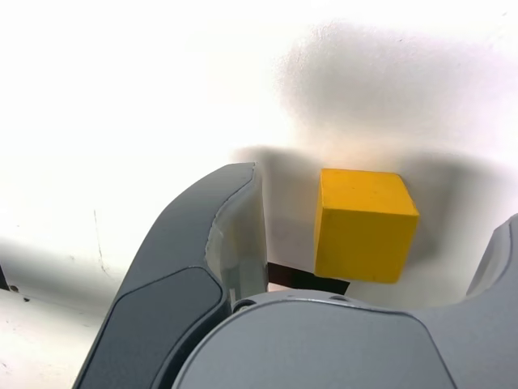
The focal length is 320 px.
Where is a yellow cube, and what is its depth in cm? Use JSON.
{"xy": [367, 215], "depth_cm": 13.5}
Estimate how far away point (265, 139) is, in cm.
16.7
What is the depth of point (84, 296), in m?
0.262
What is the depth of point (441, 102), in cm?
14.3
